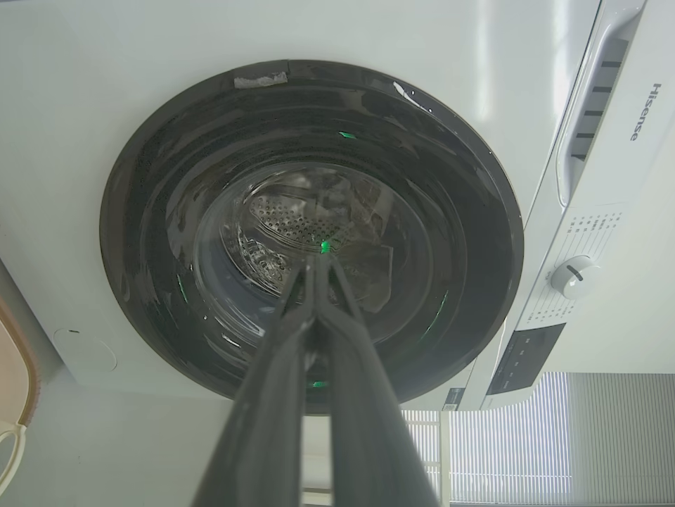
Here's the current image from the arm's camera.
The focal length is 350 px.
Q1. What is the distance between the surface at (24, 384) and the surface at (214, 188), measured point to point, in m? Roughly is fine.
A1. 0.33

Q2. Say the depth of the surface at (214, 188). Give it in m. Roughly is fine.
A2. 0.38

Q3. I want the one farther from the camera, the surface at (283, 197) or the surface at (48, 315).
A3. surface at (48, 315)

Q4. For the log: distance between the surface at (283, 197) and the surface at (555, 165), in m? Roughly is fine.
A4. 0.30

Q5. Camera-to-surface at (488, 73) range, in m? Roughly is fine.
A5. 0.31

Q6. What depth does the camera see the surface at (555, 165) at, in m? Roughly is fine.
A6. 0.37

